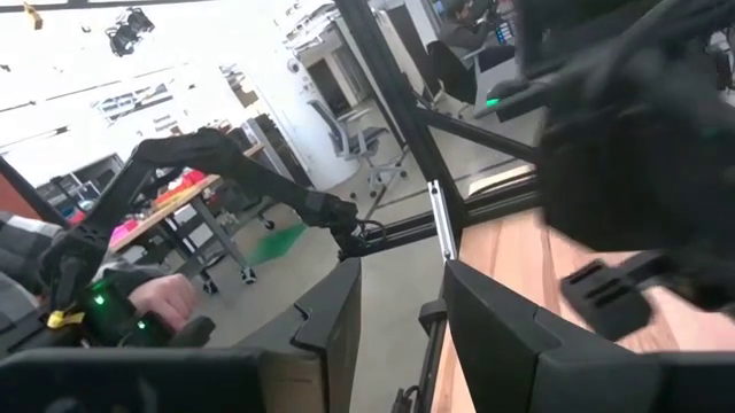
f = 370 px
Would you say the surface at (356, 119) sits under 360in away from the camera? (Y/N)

Y

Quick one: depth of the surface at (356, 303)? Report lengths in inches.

3.4

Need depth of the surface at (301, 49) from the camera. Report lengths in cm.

443.8

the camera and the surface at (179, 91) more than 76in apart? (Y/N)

Y

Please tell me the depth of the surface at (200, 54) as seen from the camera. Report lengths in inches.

165.0

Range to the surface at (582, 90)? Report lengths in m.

0.133

